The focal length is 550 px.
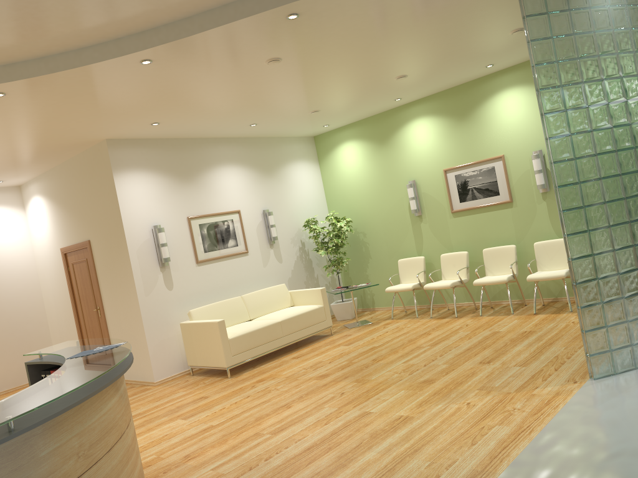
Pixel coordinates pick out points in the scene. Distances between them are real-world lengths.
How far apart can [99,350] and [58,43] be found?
2524 mm

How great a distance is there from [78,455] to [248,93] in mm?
4731

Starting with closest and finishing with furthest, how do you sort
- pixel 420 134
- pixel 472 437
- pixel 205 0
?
pixel 472 437, pixel 205 0, pixel 420 134

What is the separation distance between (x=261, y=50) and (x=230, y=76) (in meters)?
0.73

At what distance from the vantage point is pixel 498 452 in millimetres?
3569

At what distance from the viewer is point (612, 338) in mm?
4517

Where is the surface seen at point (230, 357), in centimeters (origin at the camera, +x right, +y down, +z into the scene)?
(-112, 151, 703)

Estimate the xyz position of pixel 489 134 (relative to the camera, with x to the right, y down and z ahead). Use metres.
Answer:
(2.49, -1.53, 8.06)

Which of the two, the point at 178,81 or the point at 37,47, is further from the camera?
the point at 178,81

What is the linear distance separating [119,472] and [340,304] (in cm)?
674

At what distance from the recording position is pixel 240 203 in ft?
29.0

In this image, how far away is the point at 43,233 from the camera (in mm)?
9122

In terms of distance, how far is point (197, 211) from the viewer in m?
8.21

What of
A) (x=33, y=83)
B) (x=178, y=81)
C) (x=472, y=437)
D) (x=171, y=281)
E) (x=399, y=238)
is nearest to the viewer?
(x=472, y=437)

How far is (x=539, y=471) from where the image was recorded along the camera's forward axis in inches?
127

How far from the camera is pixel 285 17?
14.4 ft

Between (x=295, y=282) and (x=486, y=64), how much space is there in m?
4.58

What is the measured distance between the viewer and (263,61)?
5.39m

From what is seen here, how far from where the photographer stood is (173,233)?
787 centimetres

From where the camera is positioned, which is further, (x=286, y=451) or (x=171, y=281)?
(x=171, y=281)

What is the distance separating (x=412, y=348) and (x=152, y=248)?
3.74m

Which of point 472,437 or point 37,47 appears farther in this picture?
point 37,47

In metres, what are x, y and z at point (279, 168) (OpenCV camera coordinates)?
(-0.68, -1.21, 9.56)
